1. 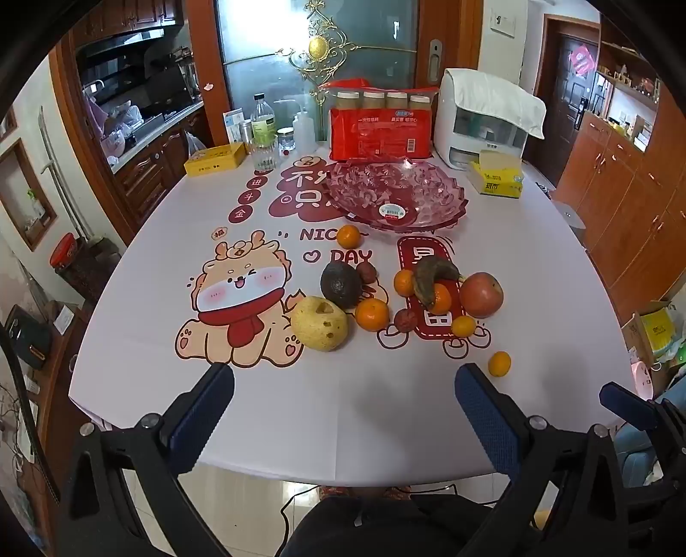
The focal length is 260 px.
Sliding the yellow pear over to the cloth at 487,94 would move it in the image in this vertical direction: up.
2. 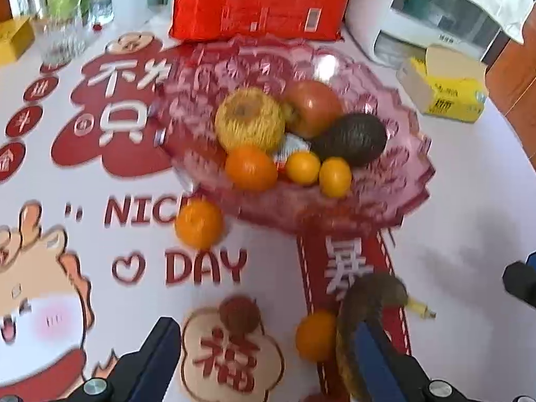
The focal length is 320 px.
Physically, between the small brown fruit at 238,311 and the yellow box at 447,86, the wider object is the yellow box.
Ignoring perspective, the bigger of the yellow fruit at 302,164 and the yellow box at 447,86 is the yellow box.
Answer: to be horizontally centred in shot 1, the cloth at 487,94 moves left.
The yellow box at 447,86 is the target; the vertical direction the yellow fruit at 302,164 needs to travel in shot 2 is up.
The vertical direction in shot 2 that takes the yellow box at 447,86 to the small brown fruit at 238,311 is down.
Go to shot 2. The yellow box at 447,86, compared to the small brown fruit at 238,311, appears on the right side in the image.
